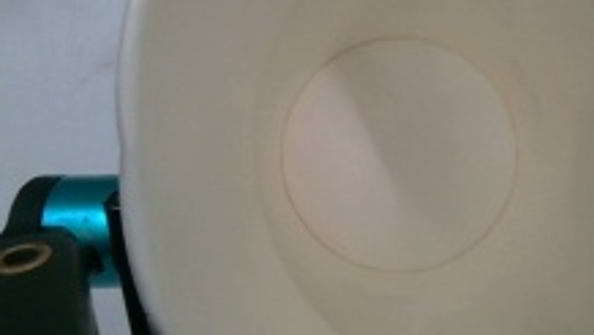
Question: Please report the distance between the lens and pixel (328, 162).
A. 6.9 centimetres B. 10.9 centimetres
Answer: B.

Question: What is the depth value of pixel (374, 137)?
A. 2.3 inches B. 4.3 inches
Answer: B.

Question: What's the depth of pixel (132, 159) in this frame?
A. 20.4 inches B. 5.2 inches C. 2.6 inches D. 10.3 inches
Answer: C.

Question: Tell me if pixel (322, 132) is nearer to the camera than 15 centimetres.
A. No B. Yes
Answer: B.

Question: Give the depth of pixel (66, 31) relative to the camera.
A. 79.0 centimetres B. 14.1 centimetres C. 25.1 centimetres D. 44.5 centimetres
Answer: C.

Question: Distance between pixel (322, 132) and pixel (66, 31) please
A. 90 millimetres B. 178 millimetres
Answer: B.

